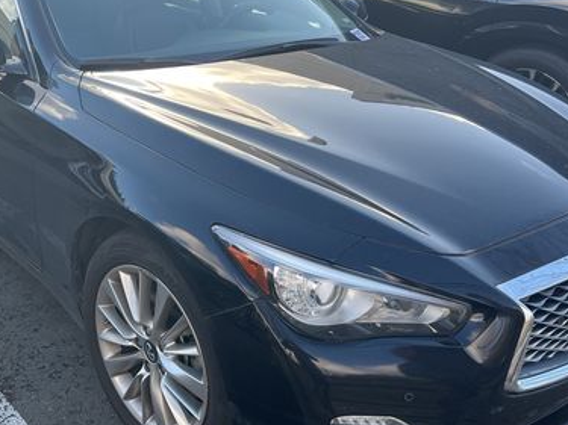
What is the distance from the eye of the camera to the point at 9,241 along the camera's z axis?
3286 mm

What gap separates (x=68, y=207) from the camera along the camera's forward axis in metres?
2.76

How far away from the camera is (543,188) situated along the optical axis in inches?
95.0

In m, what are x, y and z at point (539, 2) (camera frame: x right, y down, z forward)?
(1.43, -1.18, 4.55)

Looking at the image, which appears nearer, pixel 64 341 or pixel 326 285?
pixel 326 285

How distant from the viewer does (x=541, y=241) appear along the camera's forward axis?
7.23 feet

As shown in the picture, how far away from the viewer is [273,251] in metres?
2.10

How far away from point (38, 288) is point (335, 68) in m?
1.78

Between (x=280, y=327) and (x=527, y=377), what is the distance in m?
0.66

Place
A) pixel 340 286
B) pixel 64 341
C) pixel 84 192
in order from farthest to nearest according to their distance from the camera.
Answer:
1. pixel 64 341
2. pixel 84 192
3. pixel 340 286

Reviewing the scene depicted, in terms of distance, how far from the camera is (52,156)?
2824mm

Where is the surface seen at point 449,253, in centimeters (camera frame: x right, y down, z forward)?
(43, 11, 210)

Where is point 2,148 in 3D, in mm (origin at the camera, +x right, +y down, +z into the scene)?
(-1132, -255, 3145)

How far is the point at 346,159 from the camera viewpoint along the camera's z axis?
7.95ft

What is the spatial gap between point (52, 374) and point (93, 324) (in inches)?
20.5

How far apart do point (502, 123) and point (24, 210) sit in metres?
1.81

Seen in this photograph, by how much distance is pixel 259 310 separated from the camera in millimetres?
2081

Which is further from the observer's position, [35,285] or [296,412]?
[35,285]

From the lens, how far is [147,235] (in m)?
2.38

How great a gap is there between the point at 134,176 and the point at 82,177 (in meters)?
0.29

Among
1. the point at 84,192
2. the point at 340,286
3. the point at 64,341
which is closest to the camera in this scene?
the point at 340,286

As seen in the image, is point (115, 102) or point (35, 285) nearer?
point (115, 102)

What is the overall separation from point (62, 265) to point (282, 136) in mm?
1002
